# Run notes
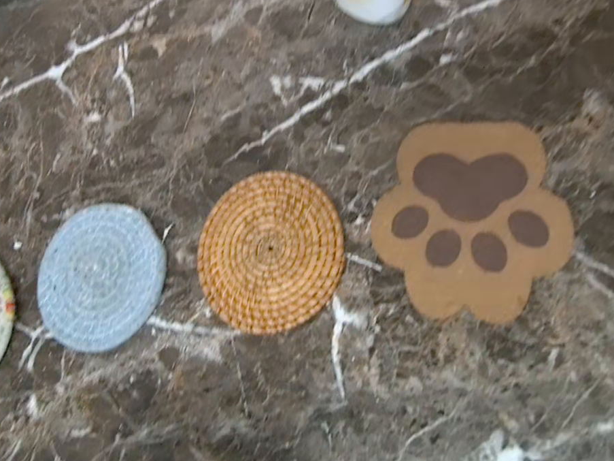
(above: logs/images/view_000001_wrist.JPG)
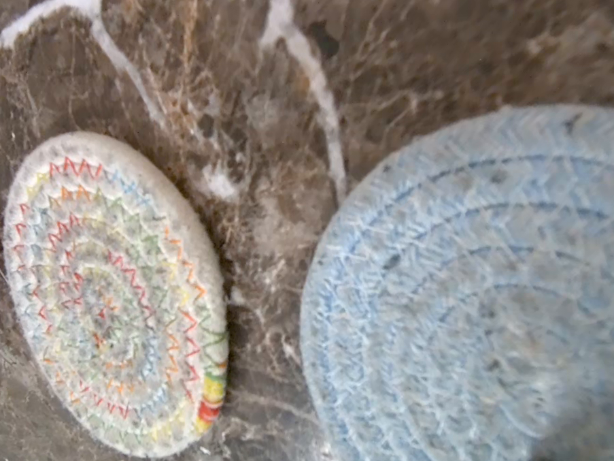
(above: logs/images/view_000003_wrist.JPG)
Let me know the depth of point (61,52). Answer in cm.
14.4
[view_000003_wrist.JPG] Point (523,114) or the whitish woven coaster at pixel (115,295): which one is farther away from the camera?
whitish woven coaster at pixel (115,295)
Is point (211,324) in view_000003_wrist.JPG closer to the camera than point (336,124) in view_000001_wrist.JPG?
yes
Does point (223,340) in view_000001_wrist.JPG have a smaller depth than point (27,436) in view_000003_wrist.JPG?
no
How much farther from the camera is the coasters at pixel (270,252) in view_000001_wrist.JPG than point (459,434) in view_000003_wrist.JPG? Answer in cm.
21.3
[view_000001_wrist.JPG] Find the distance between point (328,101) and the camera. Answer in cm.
33.7
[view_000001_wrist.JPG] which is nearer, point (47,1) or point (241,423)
point (241,423)
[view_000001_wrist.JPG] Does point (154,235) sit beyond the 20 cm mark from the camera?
yes
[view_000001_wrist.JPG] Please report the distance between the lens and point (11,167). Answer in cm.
39.6
